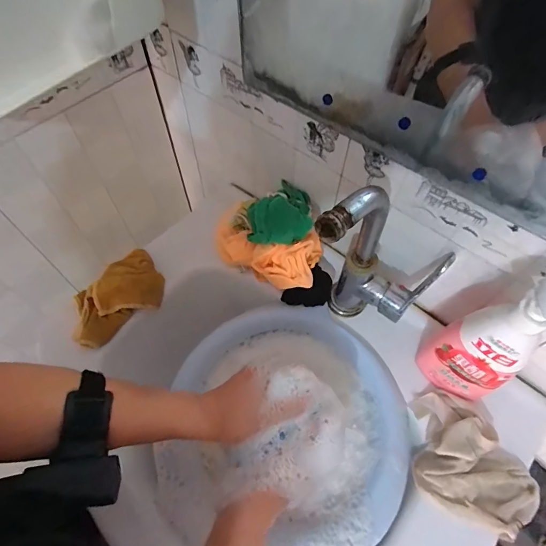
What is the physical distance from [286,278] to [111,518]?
34.1 cm

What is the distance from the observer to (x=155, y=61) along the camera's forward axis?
1.825 ft

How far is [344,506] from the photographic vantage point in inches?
16.29

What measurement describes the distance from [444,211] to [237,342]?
313 millimetres

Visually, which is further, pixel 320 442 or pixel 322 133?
pixel 322 133

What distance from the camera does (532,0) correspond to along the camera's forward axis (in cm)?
62.0

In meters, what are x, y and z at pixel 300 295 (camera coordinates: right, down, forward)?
(0.039, 0.031, 0.518)

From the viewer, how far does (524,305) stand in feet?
1.07

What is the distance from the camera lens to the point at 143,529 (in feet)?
1.33

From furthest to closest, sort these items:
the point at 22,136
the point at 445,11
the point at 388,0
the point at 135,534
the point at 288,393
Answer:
1. the point at 388,0
2. the point at 445,11
3. the point at 22,136
4. the point at 135,534
5. the point at 288,393

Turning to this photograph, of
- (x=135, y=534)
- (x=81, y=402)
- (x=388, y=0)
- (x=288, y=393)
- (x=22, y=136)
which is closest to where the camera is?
(x=81, y=402)

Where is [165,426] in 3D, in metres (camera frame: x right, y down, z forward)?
(-0.101, 0.144, 0.344)

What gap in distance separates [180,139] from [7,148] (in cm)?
26.4

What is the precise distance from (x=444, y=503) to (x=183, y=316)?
40.0cm

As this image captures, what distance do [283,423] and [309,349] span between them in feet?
0.61

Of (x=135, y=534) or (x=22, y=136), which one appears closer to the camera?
(x=135, y=534)

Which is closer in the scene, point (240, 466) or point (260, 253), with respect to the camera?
point (240, 466)

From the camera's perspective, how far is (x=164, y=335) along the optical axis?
538 mm

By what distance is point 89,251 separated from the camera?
0.67 meters

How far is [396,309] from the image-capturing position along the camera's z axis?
1.457 feet

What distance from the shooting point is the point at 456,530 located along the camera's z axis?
393 millimetres

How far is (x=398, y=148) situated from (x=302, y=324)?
0.27 meters

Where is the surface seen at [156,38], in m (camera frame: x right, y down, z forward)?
(-0.163, -0.327, 0.512)
